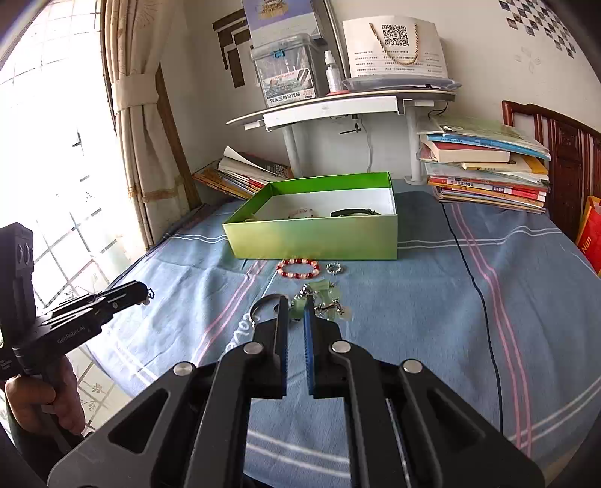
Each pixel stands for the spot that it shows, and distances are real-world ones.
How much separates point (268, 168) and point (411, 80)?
0.461 m

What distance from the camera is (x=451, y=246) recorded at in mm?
306

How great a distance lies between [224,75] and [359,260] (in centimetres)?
73.2

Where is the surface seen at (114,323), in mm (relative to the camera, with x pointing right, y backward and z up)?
(-334, -307, -146)

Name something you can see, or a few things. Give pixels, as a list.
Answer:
- silver chain (329, 300)
- dark band (355, 211)
- red-and-white bead bracelet (298, 268)
- small silver ring (333, 268)
- pale bracelet (301, 213)

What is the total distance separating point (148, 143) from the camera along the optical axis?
18.15 inches

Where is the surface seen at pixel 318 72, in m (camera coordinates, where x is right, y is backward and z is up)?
(0.050, -0.428, 0.399)

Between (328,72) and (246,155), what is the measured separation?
1.311 ft

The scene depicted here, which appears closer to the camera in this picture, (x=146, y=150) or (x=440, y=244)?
(x=440, y=244)

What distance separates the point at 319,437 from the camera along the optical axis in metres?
0.141

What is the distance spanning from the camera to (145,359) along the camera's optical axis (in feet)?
0.777

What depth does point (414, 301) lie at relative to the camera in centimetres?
24.4

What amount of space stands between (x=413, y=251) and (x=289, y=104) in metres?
0.332

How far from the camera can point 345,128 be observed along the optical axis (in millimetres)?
604

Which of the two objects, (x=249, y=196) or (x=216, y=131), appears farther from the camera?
(x=216, y=131)

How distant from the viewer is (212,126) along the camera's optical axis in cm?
71.1

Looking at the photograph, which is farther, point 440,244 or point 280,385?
point 440,244

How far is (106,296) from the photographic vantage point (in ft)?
0.474
